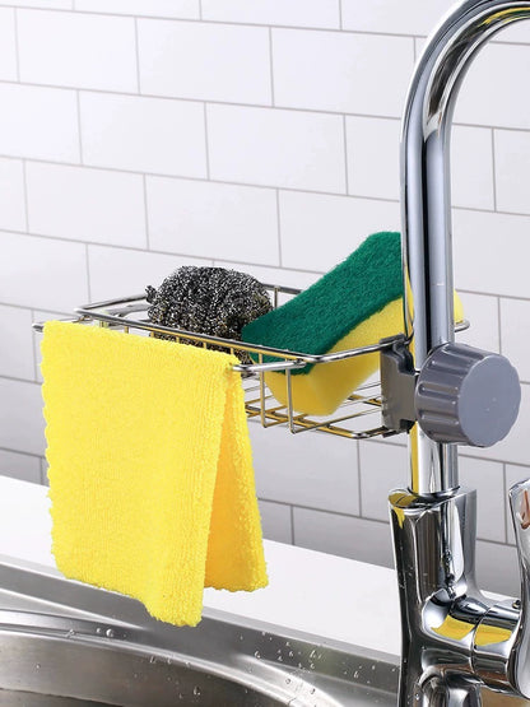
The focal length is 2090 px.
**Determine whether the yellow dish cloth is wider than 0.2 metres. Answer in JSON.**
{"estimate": false}

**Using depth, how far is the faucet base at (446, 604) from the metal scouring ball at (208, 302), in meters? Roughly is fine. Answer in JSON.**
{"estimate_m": 0.2}

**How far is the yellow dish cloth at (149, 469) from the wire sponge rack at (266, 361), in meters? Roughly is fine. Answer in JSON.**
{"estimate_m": 0.1}

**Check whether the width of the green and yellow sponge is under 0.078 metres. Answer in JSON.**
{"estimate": true}

